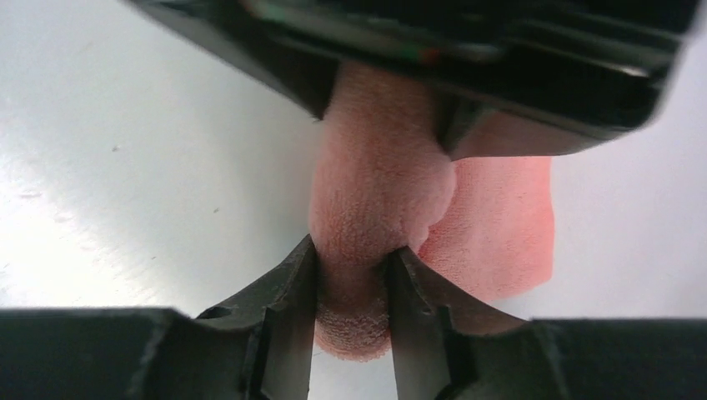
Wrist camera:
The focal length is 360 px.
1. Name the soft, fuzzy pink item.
A pink cloth, possibly a towel
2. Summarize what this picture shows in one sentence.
A black gripper holds a bunched-up piece of soft pink cloth over a pale, lightly marked surface.
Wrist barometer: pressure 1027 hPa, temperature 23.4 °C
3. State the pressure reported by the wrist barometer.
The wrist barometer reports a pressure of 1027 hPa.
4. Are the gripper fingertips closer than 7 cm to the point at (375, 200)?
Yes
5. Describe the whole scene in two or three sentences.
A fuzzy pink cloth is pinched between the black fingers at the bottom of the view, with a flatter part of it spreading out to the right. A blurry, dark, shiny object covers part of the top of the view. The background is a plain whitish surface with a few small specks and scuffs.
